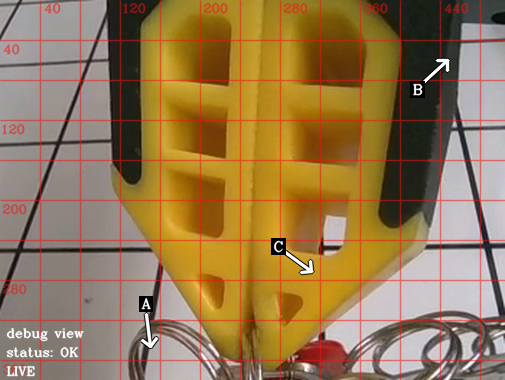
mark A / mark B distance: 28 cm
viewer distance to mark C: 9 cm
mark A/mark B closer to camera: Mark B
